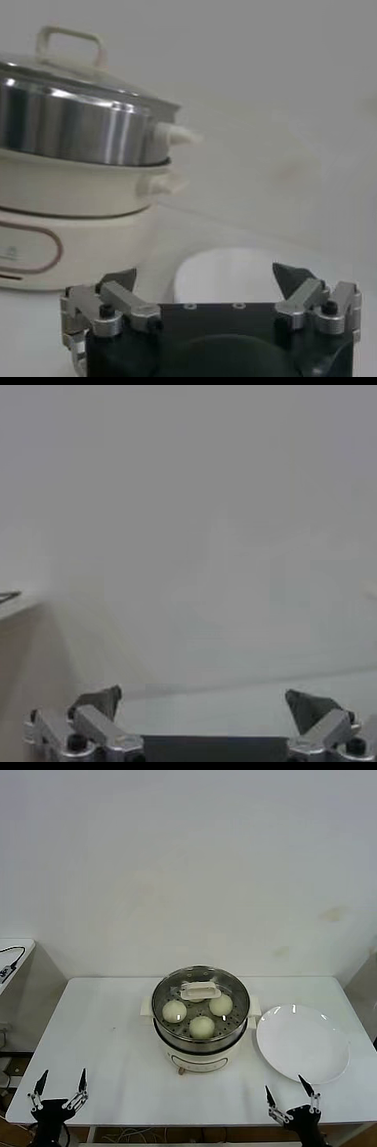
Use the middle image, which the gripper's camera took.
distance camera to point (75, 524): 72.9 cm
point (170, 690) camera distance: 74.6 cm
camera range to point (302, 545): 71.0 cm
